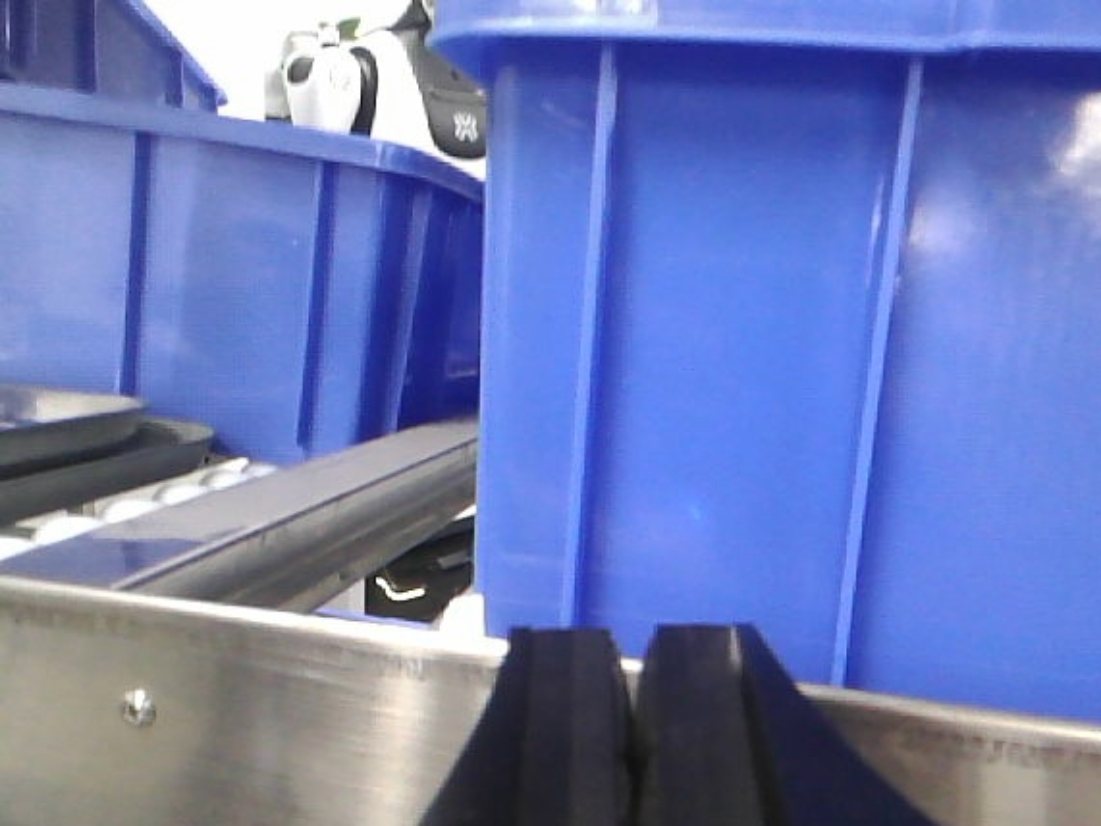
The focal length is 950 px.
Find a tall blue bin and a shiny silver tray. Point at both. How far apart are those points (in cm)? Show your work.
Tall blue bin: at (272, 280), depth ≈ 47.9 cm
Shiny silver tray: at (216, 763), depth ≈ 22.1 cm
Difference across the image ≈ 17.2 cm
Depth difference = 47.9 − 22.1 = 25.8 cm
Total distance = √(difference across the image² + depth difference²) = √(17.2² + 25.8²) = 31.0 cm
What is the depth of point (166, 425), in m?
0.483
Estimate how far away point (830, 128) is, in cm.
20.8
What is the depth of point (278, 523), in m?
0.307
